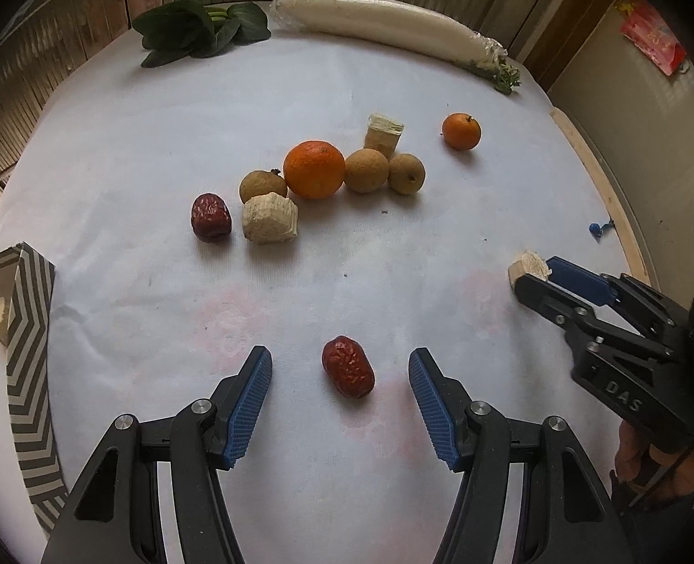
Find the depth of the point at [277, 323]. 13.0cm or so.
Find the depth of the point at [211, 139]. 16.1cm or so.
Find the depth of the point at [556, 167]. 24.4cm or so.
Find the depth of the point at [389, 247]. 15.6cm or so.
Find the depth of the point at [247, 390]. 8.8cm or so.
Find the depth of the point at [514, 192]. 20.1cm or so.
